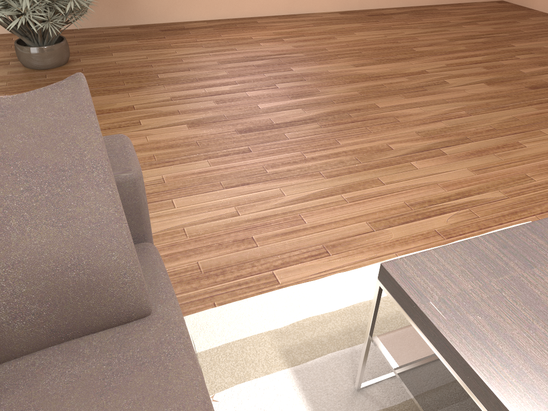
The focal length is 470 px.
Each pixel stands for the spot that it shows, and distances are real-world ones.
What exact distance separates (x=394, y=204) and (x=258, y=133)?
1080mm

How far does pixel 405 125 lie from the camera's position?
3.31m

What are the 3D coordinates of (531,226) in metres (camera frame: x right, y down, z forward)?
(0.77, 0.06, 1.43)

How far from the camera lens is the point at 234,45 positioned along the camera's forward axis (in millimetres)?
4738

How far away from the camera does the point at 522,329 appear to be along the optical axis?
1.09 meters

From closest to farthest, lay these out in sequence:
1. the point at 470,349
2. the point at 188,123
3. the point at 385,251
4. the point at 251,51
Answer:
the point at 470,349, the point at 385,251, the point at 188,123, the point at 251,51

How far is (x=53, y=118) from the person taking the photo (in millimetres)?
1069

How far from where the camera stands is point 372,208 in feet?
8.08

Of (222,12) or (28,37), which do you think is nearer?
(28,37)

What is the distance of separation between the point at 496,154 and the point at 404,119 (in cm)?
69

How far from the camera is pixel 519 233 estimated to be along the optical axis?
1.40 meters

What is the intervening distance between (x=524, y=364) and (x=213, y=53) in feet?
13.4

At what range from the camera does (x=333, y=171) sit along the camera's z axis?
2.76 meters

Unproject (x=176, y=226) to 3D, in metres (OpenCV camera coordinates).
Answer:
(-0.47, 0.10, 2.29)

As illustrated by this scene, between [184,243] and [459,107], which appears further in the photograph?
[459,107]

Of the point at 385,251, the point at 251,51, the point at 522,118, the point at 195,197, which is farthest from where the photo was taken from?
the point at 251,51

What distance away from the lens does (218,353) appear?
5.52ft

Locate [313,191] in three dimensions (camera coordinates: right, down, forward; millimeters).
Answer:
(213, -74, 2574)

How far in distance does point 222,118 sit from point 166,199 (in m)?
1.04

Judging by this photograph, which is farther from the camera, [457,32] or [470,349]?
[457,32]

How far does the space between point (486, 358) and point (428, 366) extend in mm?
349

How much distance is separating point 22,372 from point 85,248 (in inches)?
10.6

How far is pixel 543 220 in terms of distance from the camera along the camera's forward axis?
4.77ft
